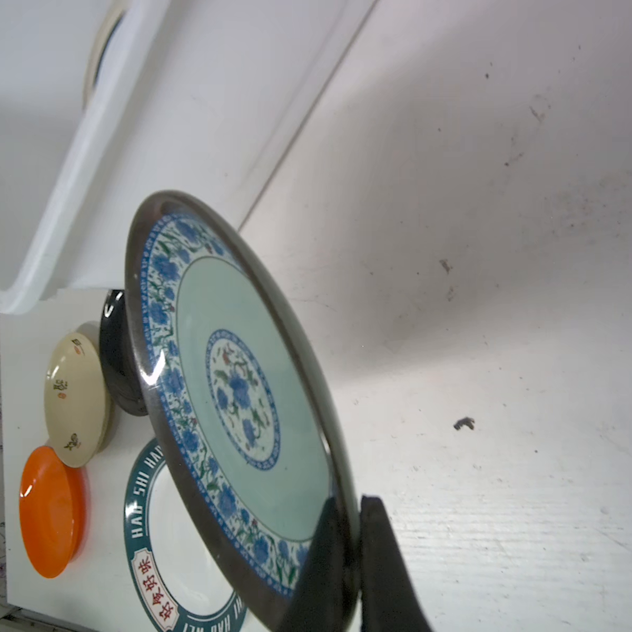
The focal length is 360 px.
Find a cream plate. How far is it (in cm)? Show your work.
Position in the image: (78, 394)
Opposite edges: (68, 333), (86, 463)
Size in pixels = √((86 - 68)² + (463 - 333)²) = 131 px
Real size ≈ 15.3 cm
Depth = focal length × real size / size in pixels = 360 × 15.3 / 131 = 42.0 cm
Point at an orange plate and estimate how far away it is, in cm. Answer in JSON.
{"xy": [50, 511], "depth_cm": 46.9}
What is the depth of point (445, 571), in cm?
22.4
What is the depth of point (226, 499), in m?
0.145
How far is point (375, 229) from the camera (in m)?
0.258
